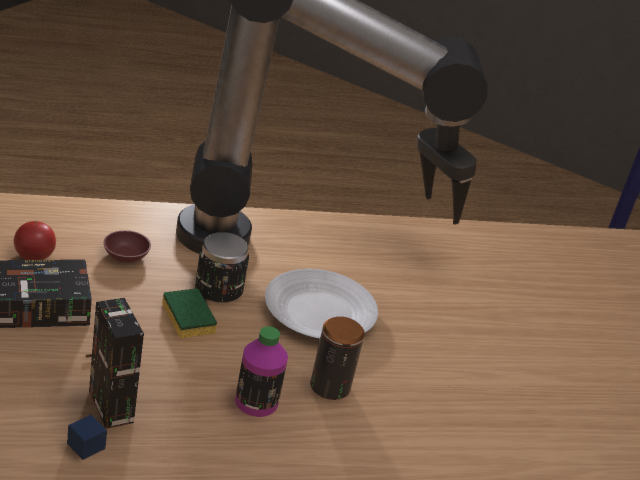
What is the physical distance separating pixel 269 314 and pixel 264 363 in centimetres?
27.3

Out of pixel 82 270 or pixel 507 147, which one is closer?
pixel 82 270

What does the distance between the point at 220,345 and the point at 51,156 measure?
91.98 inches

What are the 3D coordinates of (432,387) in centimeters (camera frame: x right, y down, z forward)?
(18.5, 24.2, 177.1)

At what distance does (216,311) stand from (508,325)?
0.532 metres

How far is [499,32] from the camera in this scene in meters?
4.435

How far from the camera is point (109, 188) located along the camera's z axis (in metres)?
3.795

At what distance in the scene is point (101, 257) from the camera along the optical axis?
1.905 metres

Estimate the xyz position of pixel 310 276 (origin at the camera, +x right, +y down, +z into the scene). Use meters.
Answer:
(-0.017, 0.066, 1.942)

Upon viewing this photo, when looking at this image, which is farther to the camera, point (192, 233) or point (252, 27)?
point (192, 233)

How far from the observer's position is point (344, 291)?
1932mm

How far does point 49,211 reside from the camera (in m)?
1.995

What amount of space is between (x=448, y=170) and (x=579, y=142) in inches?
107.83

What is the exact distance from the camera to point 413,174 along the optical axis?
4273 mm

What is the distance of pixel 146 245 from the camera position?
192.9cm

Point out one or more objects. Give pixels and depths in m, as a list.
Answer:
- block (86, 437): 1.489 m
- plate (318, 300): 1.907 m

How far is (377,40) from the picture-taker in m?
1.753

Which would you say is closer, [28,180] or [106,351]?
[106,351]
